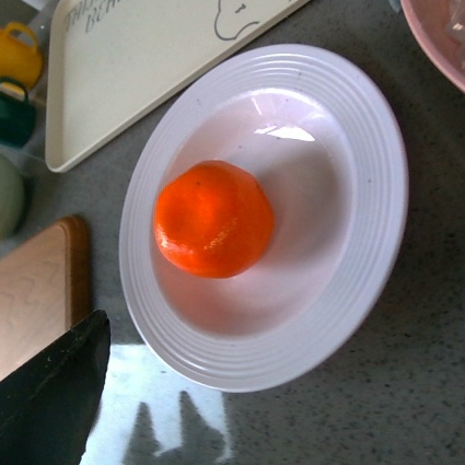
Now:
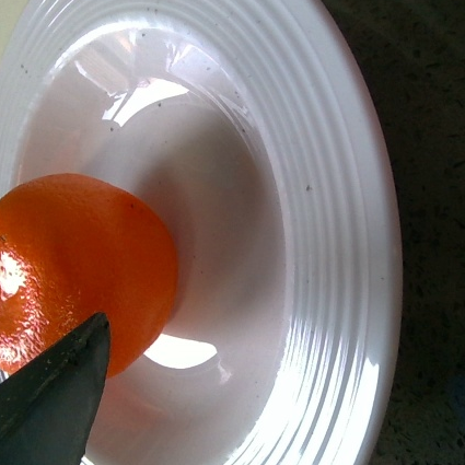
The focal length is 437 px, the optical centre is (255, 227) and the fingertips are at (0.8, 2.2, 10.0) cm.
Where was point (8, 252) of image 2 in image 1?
[199, 192]
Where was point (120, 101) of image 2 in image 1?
[253, 132]
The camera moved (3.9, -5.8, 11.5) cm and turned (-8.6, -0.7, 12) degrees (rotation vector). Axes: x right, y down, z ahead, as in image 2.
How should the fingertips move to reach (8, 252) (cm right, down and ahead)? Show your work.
Match in image 1: (199, 192)
Lens distortion: small
With the camera's turn undone = (199, 192) rotated by (8.6, 0.7, -12) degrees = (190, 138)
Parallax in x = 190 - 8 = 182 px
Pixels from centre = 190 - 255 = -65 px
Depth = (focal length * move right - pixels from centre * move ahead) / parallax = (437 * 3.9 - (-65) * 11.5) / 182 = (1704.3 - (-747.5)) / 182 = 2451.8 / 182 = 13.5 cm
Right of the camera = (x - centre x) * depth / focal length = (8 - 255) * 13.5 / 437 = -7.6 cm
Down from the camera = (y - centre y) * depth / focal length = (252 - 227) * 13.5 / 437 = 0.8 cm
From the fingertips = (right, down, depth) - fingertips = (-7.6, 0.8, 13.5) - (0.8, 2.2, 10.0) = (-8.4, -1.4, 3.5) cm
Is that point where the fingertips would close? no
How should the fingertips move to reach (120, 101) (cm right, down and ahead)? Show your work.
Match in image 1: (253, 132)
Lens distortion: small
With the camera's turn undone = (253, 132) rotated by (8.6, 0.7, -12) degrees = (231, 63)
Parallax in x = 231 - 120 = 111 px
Pixels from centre = 231 - 255 = -24 px
Depth = (focal length * move right - pixels from centre * move ahead) / parallax = (437 * 3.9 - (-24) * 11.5) / 111 = (1704.3 - (-276)) / 111 = 1980.3 / 111 = 17.8 cm
Right of the camera = (x - centre x) * depth / focal length = (120 - 255) * 17.8 / 437 = -5.5 cm
Down from the camera = (y - centre y) * depth / focal length = (101 - 227) * 17.8 / 437 = -5.1 cm
From the fingertips = (right, down, depth) - fingertips = (-5.5, -5.1, 17.8) - (0.8, 2.2, 10.0) = (-6.3, -7.3, 7.8) cm
Is that point where the fingertips would close? no
